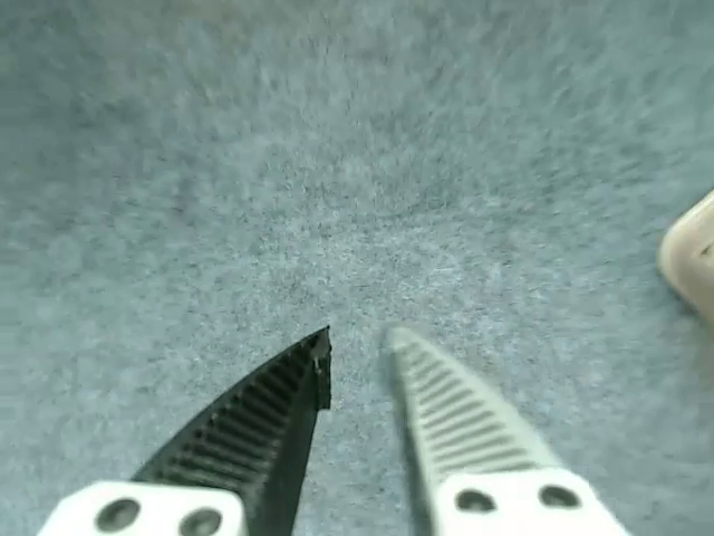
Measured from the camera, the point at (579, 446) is 0.240 m away.
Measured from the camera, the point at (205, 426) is 0.094 m away.
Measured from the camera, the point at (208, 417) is 0.096 m away.
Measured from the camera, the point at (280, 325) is 0.268 m away.
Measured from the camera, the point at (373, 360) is 0.259 m away.
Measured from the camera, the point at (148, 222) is 0.275 m away.
